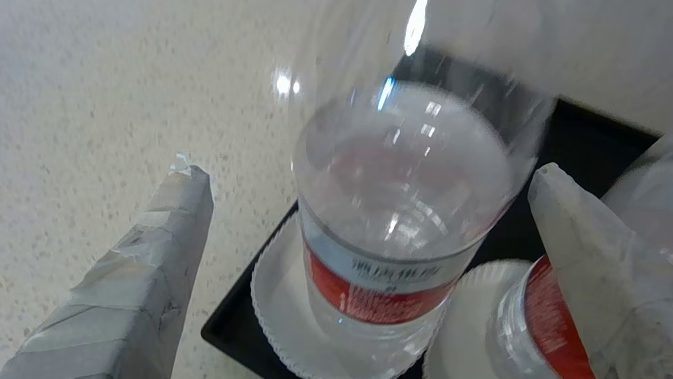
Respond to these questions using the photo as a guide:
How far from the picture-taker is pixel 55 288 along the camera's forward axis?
206mm

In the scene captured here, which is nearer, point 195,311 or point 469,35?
point 195,311

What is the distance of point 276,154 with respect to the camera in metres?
0.249

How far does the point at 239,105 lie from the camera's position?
0.877 feet

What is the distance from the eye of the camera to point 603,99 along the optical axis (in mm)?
271

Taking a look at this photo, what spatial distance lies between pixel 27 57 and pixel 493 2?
32.7 centimetres

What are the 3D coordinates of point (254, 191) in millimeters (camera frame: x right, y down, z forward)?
(-45, 1, 235)

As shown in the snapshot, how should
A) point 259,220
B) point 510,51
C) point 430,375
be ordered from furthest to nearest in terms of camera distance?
point 510,51, point 259,220, point 430,375

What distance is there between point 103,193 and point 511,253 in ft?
0.713

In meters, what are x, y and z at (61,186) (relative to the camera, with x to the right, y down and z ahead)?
(-0.152, -0.001, 0.236)

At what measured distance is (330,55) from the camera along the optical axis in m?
0.290

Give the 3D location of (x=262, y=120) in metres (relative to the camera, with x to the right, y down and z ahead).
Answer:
(-0.045, -0.041, 0.261)

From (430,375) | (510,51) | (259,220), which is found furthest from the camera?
(510,51)

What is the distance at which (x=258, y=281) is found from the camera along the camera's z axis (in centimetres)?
19.5

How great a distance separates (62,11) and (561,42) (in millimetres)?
353

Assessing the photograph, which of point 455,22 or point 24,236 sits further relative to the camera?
point 455,22

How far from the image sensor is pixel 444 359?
0.174 metres

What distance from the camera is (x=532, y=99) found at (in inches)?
10.64

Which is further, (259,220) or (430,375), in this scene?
(259,220)

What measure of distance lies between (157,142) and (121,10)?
0.422 feet

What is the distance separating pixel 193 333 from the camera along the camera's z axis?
197 millimetres

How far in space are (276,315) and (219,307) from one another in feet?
0.091

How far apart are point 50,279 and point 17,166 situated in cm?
7.8
